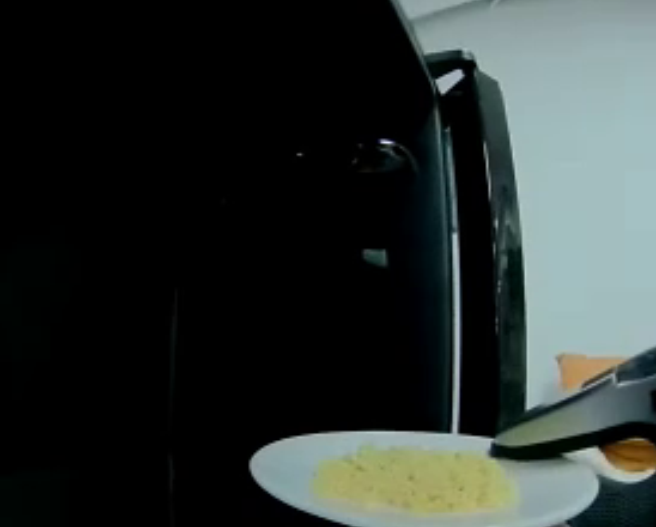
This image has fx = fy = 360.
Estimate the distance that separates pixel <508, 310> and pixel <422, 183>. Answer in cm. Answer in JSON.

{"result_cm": 12.2}

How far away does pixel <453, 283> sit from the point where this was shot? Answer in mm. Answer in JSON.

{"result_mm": 276}

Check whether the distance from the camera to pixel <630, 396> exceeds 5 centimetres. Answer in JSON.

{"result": true}

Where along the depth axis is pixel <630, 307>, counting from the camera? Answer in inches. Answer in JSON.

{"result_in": 44.7}

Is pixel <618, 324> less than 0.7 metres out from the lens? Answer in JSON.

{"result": false}

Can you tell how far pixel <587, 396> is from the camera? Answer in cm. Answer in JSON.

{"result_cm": 13.8}

